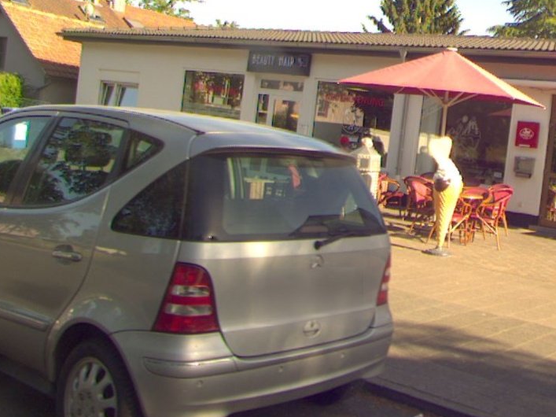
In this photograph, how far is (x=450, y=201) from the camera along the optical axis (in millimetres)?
10354

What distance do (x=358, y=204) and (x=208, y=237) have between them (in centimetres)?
99

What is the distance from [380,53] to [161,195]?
13.8 m

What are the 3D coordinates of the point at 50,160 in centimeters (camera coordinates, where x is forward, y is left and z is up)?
(435, 114, 24)

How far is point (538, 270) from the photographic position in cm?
993

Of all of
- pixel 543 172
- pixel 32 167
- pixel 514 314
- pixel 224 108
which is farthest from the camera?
pixel 224 108

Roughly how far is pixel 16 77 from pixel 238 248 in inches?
958

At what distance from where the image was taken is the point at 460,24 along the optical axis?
198 ft

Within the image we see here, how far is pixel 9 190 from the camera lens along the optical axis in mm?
4363

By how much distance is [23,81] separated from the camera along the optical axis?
85.8 feet

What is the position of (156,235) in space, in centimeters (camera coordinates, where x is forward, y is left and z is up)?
(365, 51, -11)

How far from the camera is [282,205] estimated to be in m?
3.99

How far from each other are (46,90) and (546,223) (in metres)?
17.5

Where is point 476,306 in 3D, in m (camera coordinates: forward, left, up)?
(7.34, -1.91, -0.92)

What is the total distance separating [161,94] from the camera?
73.5 feet

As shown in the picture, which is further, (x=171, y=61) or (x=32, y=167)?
(x=171, y=61)

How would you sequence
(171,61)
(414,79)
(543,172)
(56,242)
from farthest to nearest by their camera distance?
1. (171,61)
2. (543,172)
3. (414,79)
4. (56,242)

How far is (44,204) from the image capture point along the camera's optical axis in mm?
4296

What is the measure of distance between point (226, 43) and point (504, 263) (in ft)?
37.7

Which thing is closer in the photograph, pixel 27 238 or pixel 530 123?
pixel 27 238

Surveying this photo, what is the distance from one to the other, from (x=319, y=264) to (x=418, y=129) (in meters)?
13.1

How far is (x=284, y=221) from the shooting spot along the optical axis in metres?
3.76
